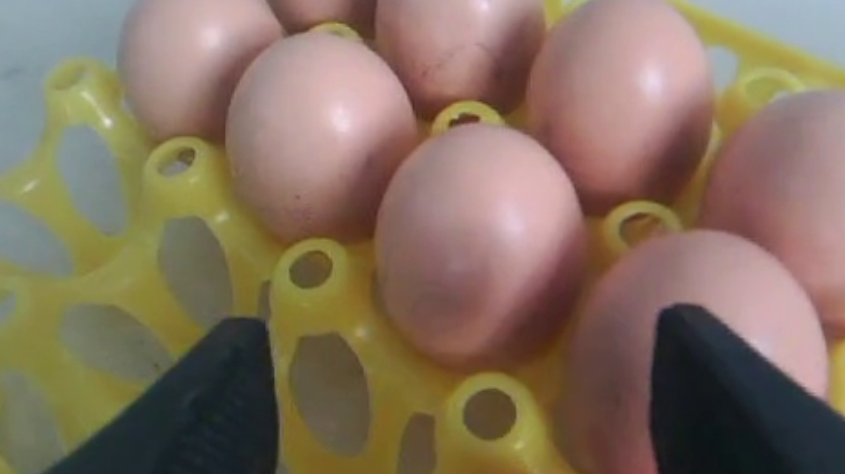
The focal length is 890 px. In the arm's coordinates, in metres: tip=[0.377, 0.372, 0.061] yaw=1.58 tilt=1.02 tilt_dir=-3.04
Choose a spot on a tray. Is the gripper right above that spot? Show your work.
Tray: pixel (328, 275)
Going straight down, the gripper lands at: (488, 470)
Offset right in the picture ≈ -0.032 m
Offset up in the picture ≈ 0.040 m
Picture right, in the arm's axes = (cos(yaw), sin(yaw)) = (cos(1.58), sin(1.58)) = (-0.009, 1.000)
Picture up, in the arm's axes = (-sin(yaw), cos(yaw)) = (-1.000, -0.009)
Move = offset right * picture right + offset up * picture up = -0.032 * (-0.009, 1.000) + 0.040 * (-1.000, -0.009) = (-0.040, -0.032) m
Target = tip + move = (0.377, 0.372) + (-0.040, -0.032) = (0.337, 0.340) m
Length of the move = sqrt((-0.040)^2 + (-0.032)^2) = 0.051 m
Lined up (within 0.02 m)? 0.051 >= 0.02, so no
